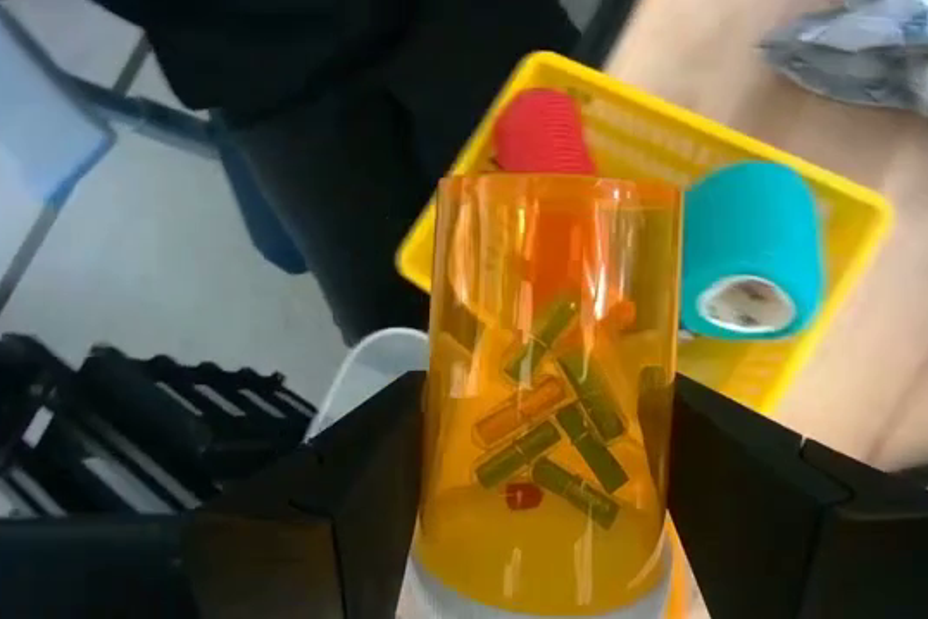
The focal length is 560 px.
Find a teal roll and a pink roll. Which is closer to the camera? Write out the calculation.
Teal roll: pixel (749, 257), depth ~ 17.6 cm
Pink roll: pixel (542, 128), depth ~ 21.9 cm
Depths: 17.6 < 21.9
Answer: teal roll
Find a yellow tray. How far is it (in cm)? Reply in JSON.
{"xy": [809, 180], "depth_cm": 19.9}
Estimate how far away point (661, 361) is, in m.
0.087
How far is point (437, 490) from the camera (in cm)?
8.7
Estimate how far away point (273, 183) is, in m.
0.591
